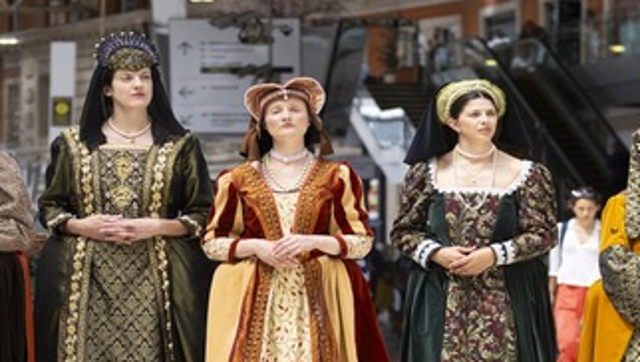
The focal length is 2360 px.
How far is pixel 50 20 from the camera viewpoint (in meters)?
60.7

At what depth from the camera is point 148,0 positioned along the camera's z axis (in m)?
56.0

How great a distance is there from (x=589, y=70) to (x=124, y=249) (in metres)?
27.6

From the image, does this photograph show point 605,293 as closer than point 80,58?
Yes

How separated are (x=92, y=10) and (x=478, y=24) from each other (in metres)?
13.2

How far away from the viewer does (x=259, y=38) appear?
24.6 m

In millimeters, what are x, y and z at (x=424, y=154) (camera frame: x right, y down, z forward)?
(385, -99, 8730)

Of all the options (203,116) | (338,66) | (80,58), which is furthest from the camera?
(80,58)

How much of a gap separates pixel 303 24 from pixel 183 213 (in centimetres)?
1950

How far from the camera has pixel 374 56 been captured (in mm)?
35907

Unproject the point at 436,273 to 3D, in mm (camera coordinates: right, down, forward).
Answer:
(423, 337, 8603)

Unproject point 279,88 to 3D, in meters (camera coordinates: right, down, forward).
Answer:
(-0.15, -0.33, 8.43)

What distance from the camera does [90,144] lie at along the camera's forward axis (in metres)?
8.51

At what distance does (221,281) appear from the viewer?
832cm

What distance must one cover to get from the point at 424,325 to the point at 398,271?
68.6ft

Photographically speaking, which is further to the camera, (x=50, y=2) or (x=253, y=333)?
(x=50, y=2)

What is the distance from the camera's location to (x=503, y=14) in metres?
47.0

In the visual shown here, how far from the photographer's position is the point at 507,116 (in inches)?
346

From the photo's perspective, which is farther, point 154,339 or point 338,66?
point 338,66

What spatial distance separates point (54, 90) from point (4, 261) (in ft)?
73.9

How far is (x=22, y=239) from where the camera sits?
816cm

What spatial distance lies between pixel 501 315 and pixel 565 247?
21.3ft

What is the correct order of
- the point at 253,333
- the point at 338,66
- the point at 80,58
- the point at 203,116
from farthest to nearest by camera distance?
the point at 80,58 > the point at 338,66 > the point at 203,116 > the point at 253,333
